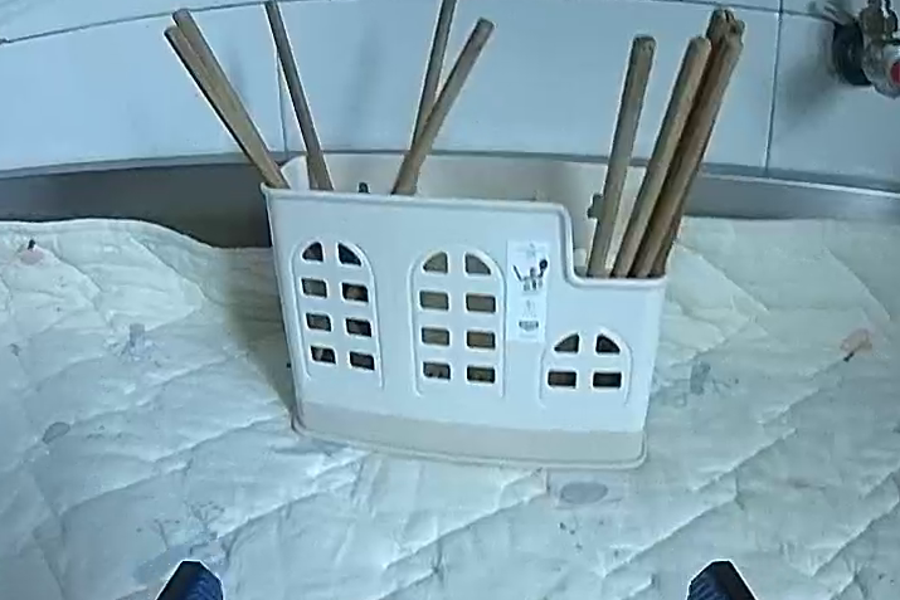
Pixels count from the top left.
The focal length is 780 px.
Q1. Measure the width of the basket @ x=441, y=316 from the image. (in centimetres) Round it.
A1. 19

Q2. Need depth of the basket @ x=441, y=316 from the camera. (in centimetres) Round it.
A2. 36

